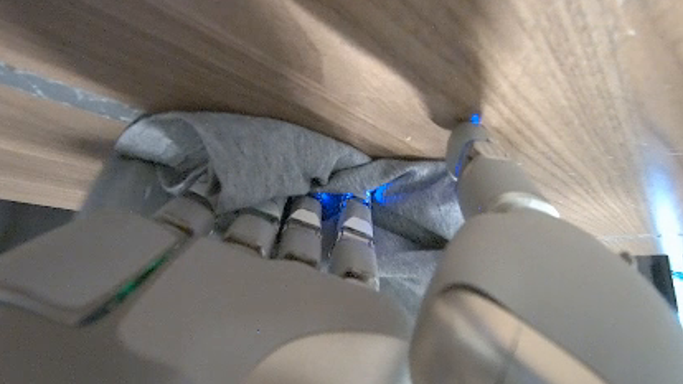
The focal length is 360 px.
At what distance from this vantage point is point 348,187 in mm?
133

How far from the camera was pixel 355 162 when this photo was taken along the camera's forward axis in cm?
13.3

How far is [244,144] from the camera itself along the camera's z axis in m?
0.11

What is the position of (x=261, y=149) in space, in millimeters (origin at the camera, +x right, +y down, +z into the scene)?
(-25, -12, 112)

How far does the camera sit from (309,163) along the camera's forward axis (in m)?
0.12

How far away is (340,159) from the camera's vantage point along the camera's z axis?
12.8 centimetres

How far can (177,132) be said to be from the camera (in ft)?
0.36

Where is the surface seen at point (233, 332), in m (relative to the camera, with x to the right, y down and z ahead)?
(-0.018, 0.021, 0.061)

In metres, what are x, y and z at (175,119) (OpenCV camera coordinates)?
(-0.049, -0.020, 0.106)

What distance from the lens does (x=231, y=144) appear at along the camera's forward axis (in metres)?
0.11

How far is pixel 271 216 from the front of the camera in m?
0.12

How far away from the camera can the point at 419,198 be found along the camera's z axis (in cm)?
14.3
